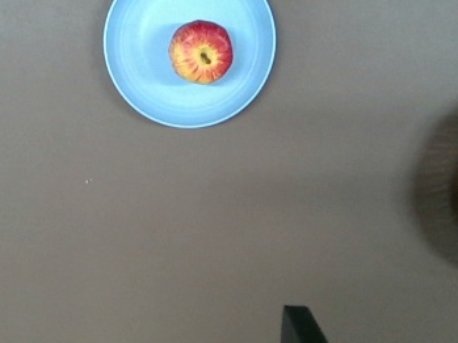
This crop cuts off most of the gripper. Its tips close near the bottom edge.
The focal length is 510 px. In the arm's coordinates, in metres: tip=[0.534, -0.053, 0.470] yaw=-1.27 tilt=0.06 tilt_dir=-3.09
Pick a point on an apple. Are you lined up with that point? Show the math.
Apple: at (200, 49)
Where the gripper would land: (161, 139)
Offset right in the image ≈ 0.046 m
Offset up in the image ≈ 0.106 m
Image right, in the arm's axes = (cos(yaw), sin(yaw)) = (cos(-1.27), sin(-1.27)) = (0.296, -0.955)
Image up, in the arm's axes = (-sin(yaw), cos(yaw)) = (0.955, 0.296)
Move = offset right * image right + offset up * image up = 0.046 * (0.296, -0.955) + 0.106 * (0.955, 0.296) = (0.115, -0.013) m
New position = tip + move = (0.534, -0.053) + (0.115, -0.013) = (0.649, -0.066) m
Length of the move = sqrt(0.115^2 + (-0.013)^2) = 0.116 m
Lined up (within 0.02 m)? 0.116 >= 0.02, so no
